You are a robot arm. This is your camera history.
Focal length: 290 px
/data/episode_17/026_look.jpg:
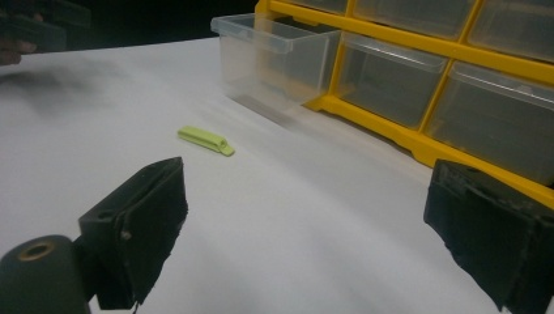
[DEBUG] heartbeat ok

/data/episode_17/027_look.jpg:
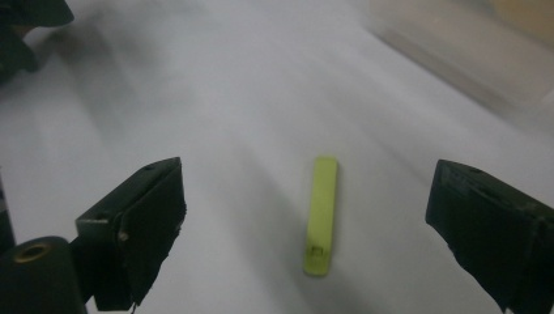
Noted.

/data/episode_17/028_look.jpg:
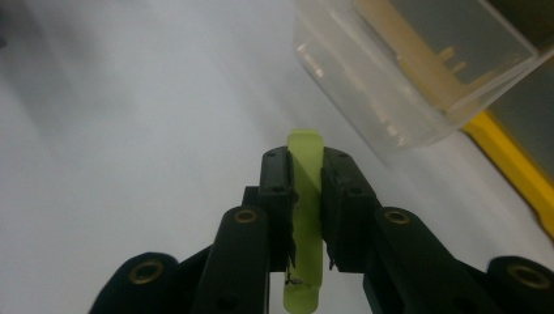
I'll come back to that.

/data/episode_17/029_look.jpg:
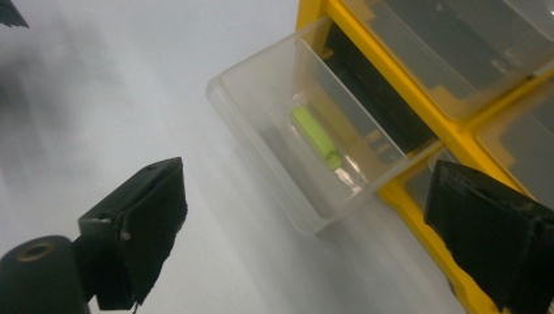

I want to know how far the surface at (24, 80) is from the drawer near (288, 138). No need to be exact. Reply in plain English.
Around 28 cm, point to point.

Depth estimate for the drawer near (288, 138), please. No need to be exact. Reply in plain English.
Around 28 cm.

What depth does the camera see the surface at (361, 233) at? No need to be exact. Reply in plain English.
Close to 25 cm.

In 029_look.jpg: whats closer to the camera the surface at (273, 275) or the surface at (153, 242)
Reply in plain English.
Should be the surface at (153, 242).

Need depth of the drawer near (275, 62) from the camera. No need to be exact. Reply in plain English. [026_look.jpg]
The camera is 30 cm from the drawer near (275, 62).

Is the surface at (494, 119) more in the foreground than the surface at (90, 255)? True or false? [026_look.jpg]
false

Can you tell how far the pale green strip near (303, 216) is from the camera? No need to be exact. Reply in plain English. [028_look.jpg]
Approximately 9 cm.

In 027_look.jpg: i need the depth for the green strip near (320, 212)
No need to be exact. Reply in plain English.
Approximately 16 cm.

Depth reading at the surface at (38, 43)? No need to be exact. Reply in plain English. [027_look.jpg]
27 cm.

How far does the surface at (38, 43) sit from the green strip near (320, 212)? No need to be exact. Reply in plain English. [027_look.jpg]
31 cm or so.

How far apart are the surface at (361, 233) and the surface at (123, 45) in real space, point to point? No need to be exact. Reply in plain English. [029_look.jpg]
I'd say 32 cm.

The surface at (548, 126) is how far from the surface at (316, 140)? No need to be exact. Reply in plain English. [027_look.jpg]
Just about 14 cm.

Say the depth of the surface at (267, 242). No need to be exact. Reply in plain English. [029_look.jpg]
25 cm or so.

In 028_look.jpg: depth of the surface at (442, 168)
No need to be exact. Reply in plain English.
23 cm or so.

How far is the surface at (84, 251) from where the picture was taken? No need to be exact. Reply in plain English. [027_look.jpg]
The depth is 6 cm.

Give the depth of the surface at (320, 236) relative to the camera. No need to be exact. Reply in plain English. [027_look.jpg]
The camera is 15 cm from the surface at (320, 236).

